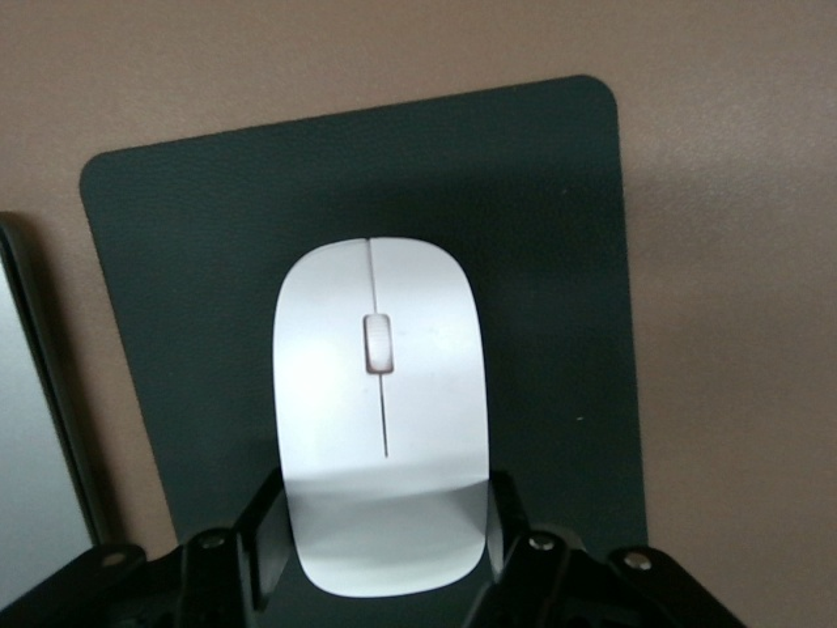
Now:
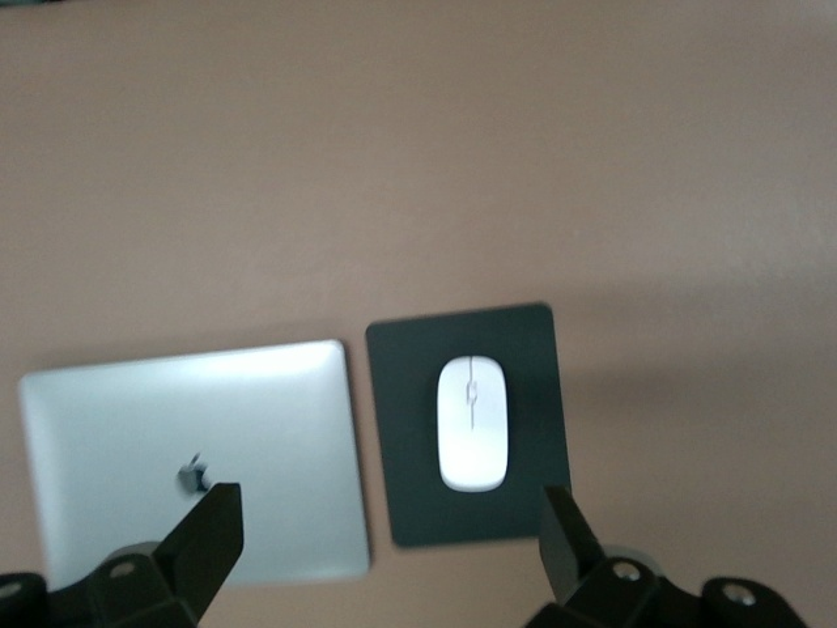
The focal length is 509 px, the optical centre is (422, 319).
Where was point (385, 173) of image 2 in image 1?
out of view
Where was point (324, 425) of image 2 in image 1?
out of view
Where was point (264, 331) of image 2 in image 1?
out of view
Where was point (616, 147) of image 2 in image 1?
out of view
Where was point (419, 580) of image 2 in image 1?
out of view
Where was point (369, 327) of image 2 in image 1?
[90, 166]
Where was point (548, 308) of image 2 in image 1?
[604, 87]
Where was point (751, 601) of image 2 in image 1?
on the gripper
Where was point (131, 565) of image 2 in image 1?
on the gripper
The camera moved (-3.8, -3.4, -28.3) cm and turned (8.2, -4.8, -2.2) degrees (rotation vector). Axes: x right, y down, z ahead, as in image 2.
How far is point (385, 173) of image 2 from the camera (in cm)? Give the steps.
Same point in image 1: out of view, so can't triangulate
Depth by eye ≈ 44.0 cm
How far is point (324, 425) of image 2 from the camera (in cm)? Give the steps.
Same point in image 1: out of view, so can't triangulate
Depth by eye ≈ 44.6 cm
